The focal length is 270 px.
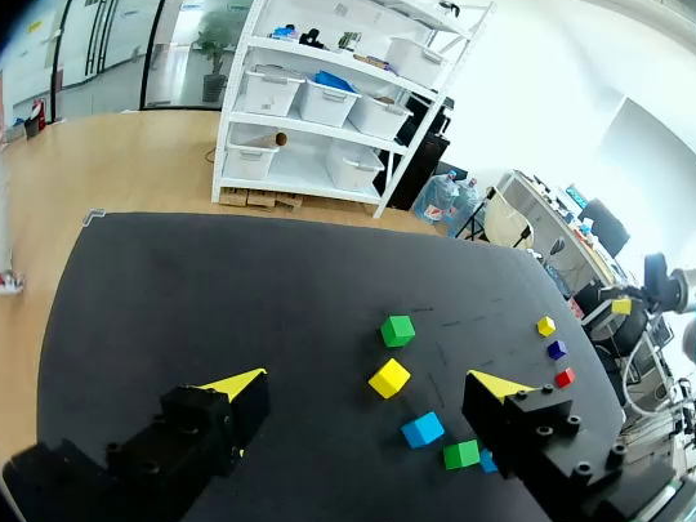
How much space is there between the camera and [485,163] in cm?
247.9

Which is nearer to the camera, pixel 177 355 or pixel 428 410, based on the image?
pixel 177 355

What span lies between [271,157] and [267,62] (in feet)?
2.143

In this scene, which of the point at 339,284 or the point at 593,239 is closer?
the point at 339,284

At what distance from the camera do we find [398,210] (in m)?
2.141

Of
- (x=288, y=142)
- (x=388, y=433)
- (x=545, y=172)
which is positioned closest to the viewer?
(x=388, y=433)

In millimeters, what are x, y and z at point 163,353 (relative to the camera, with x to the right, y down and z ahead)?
(-193, 92, 221)

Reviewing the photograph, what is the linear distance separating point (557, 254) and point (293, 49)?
313.9 cm

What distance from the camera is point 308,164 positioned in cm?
177.8

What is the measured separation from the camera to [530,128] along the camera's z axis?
2.181 m

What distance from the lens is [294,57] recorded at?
1.293 metres

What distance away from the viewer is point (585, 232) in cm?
189.5

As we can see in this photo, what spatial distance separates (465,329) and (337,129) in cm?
127.0

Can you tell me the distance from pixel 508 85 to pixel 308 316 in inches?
110.81

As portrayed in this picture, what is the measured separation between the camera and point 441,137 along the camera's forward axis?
1669 mm

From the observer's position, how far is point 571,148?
7.623 ft

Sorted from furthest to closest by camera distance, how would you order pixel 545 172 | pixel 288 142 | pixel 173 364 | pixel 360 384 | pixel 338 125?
pixel 545 172, pixel 288 142, pixel 338 125, pixel 360 384, pixel 173 364

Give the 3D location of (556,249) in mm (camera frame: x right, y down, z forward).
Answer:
(1384, -98, 1425)

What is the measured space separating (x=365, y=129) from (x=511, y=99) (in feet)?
5.875

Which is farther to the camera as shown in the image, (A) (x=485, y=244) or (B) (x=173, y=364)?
(A) (x=485, y=244)

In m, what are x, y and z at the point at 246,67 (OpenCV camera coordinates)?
(-0.616, -1.148, 1.226)

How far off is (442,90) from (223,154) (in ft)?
4.172

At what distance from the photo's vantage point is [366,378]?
29.3cm
